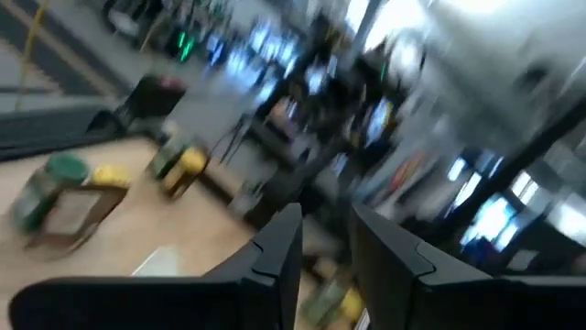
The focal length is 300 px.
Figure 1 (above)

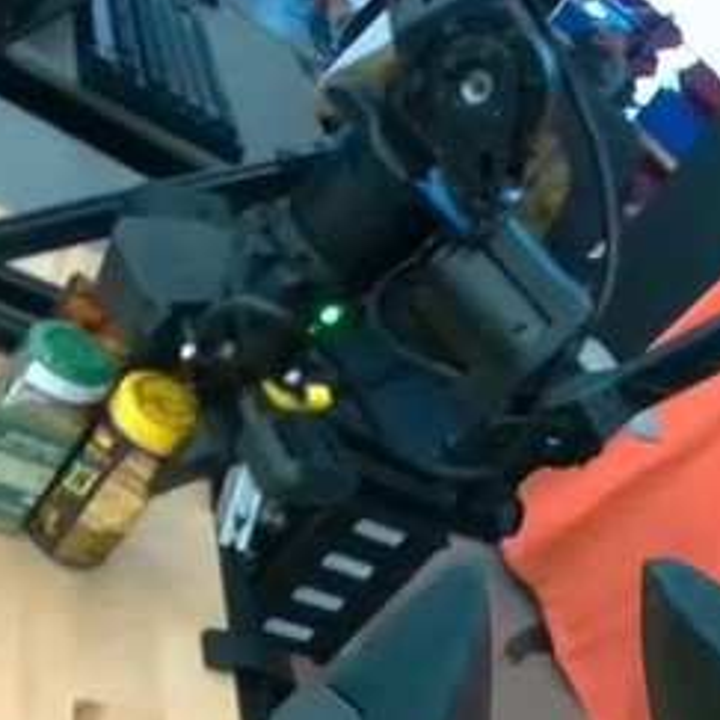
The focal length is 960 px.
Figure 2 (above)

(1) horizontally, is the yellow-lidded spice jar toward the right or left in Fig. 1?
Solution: left
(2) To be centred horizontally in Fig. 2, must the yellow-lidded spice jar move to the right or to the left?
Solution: right
